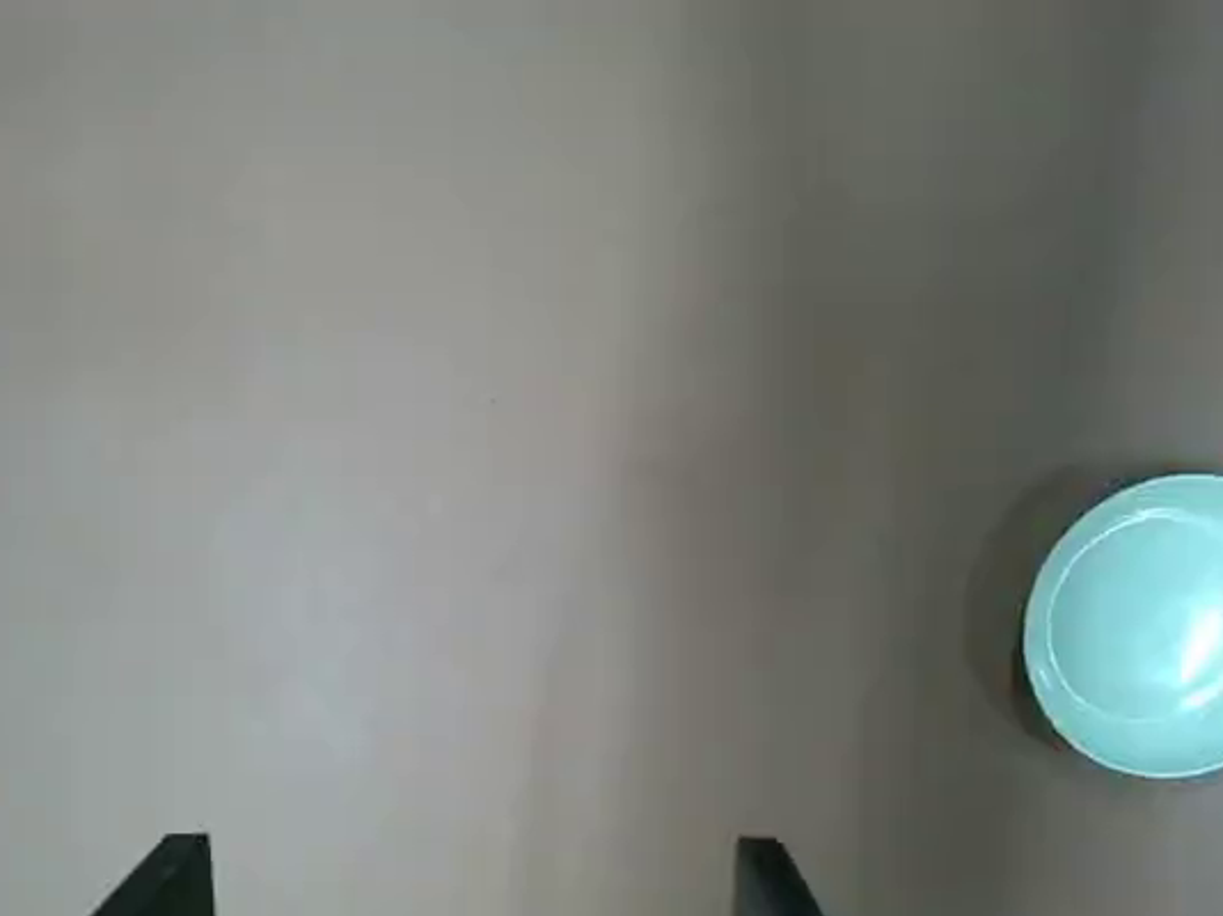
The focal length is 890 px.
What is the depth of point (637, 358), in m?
0.565
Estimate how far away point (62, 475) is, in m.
0.575
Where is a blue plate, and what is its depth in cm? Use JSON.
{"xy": [1141, 612], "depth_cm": 57.8}
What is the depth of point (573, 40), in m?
0.537
